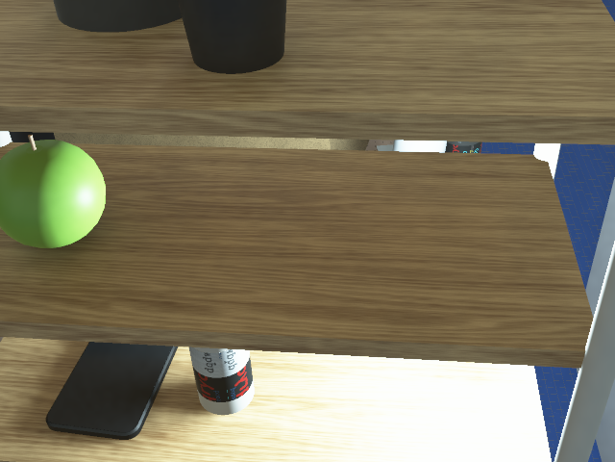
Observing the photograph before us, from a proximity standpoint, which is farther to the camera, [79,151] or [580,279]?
[79,151]

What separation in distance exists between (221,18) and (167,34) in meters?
0.08

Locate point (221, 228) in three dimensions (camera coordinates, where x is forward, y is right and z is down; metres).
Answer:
(0.499, -0.060, -0.002)

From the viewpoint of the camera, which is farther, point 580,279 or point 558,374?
point 558,374

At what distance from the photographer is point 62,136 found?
3.307 feet

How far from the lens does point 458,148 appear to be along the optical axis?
1.02 m

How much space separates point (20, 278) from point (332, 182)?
0.23m

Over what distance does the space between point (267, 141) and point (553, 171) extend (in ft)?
1.45

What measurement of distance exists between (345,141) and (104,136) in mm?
333

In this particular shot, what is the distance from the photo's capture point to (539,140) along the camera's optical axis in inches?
12.60

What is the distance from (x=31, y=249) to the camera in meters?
0.49

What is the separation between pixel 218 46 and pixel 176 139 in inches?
24.53

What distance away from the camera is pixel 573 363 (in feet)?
1.32

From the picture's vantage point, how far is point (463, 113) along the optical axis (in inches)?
12.51

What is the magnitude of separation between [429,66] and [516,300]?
15.7 cm

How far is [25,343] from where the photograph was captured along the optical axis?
2.039 ft

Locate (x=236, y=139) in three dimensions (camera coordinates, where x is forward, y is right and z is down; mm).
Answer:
(933, -92, -119)

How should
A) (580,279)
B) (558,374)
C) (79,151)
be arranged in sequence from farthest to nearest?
(558,374)
(79,151)
(580,279)

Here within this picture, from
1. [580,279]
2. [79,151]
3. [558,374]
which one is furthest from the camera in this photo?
[558,374]

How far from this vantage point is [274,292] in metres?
0.44

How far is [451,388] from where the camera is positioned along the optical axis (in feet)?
1.84

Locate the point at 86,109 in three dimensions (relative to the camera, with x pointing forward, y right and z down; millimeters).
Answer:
(337, -104, -57)
